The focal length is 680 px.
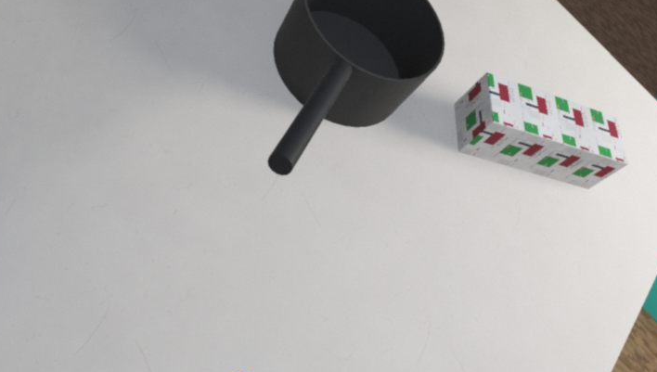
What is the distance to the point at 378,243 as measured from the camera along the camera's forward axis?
70.2cm

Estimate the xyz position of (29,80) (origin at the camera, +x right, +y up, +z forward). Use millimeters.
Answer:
(-271, 96, 623)

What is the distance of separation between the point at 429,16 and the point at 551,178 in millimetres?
268

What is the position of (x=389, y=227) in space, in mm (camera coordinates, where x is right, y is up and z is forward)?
(65, -44, 718)

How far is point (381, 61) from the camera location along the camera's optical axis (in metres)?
0.823

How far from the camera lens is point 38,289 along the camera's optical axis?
545 mm

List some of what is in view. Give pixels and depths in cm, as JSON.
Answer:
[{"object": "box", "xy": [538, 133], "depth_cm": 78.0}, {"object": "pot", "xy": [364, 33], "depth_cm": 83.3}]

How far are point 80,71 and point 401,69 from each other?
14.49 inches

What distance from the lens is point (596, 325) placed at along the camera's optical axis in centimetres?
77.9

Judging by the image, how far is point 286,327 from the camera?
61.7cm

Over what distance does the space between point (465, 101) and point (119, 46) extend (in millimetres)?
404

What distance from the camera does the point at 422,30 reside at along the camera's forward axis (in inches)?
30.79

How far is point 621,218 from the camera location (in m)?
0.885

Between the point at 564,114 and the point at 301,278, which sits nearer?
the point at 301,278

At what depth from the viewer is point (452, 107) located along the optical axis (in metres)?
0.845

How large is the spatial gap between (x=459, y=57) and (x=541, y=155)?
6.98 inches
